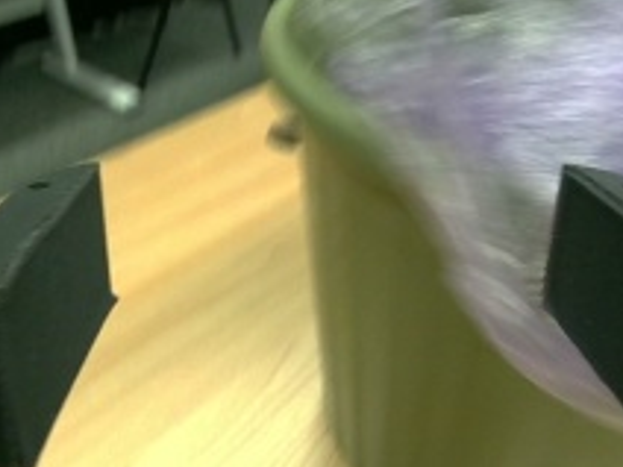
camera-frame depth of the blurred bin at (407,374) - 22 cm
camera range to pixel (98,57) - 220 cm
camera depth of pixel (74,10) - 222 cm
